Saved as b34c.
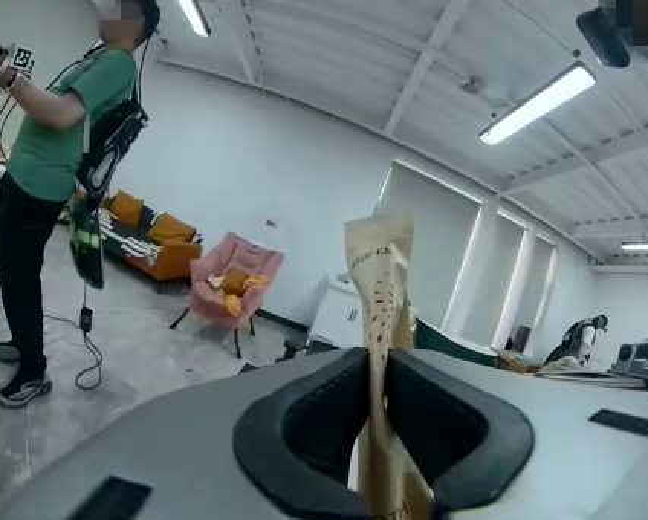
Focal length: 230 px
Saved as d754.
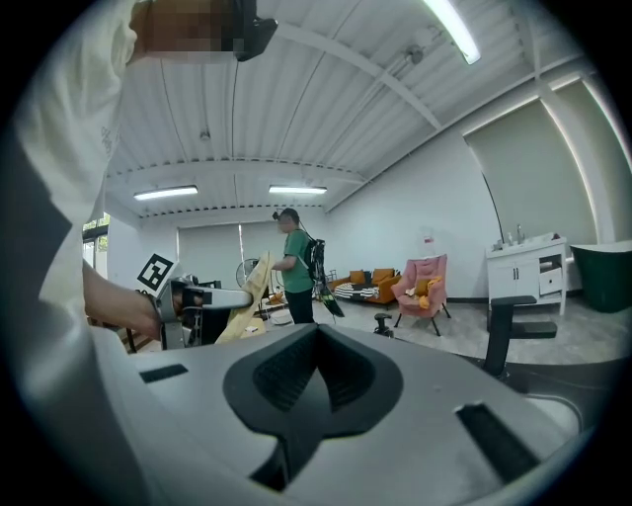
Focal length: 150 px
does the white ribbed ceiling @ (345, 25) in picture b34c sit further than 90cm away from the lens Yep
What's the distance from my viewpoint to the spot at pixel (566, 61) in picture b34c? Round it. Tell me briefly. Depth: 69cm.
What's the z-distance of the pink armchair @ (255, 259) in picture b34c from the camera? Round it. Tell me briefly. That's 240cm.
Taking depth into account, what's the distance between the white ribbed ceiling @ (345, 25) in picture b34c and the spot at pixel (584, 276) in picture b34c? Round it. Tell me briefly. About 579cm, straight-line.
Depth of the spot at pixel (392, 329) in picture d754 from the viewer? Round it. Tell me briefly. 179cm from the camera.
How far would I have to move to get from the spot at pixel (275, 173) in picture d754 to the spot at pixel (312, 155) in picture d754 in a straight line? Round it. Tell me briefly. Somewhere around 74cm.
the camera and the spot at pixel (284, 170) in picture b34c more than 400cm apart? Nope
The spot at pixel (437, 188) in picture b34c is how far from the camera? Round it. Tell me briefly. 295cm.
